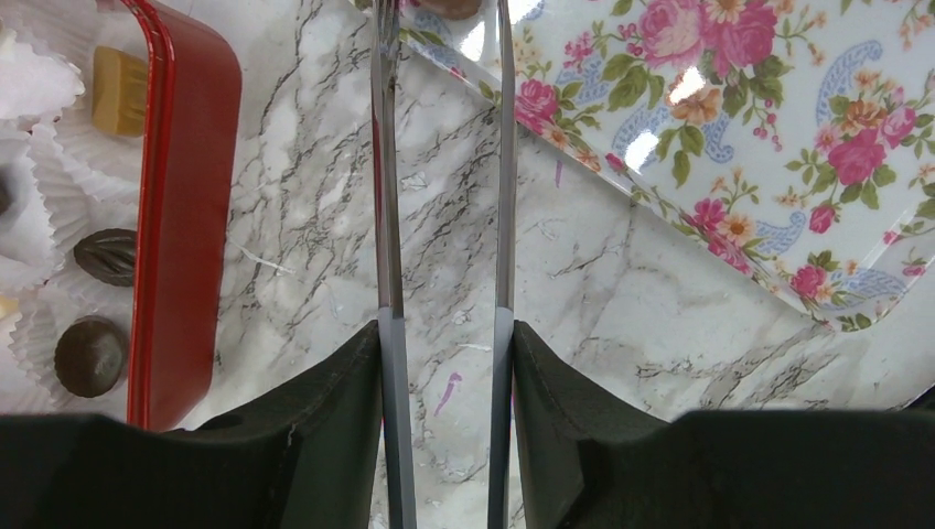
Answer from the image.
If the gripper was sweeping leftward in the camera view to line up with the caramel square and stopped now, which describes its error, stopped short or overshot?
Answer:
Stopped short.
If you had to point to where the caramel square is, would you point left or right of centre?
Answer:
Left.
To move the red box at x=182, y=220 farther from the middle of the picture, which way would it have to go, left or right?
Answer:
Left.
